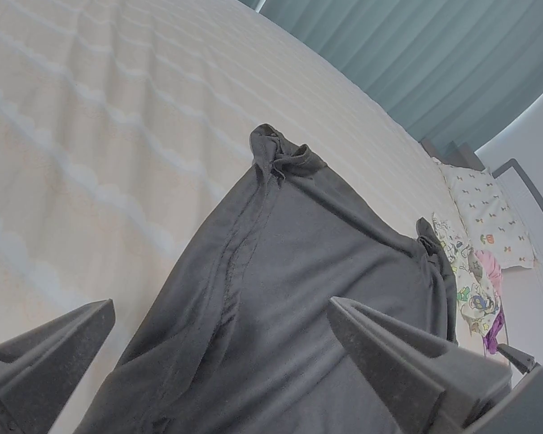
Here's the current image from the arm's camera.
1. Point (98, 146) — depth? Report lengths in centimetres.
15.6 cm
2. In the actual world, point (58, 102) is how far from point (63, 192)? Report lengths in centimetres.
10.5 cm
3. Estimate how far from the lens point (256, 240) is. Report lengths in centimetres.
20.9 cm
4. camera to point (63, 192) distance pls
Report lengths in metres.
0.125 m
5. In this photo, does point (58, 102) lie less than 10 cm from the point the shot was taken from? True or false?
false
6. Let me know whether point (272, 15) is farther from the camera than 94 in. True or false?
false
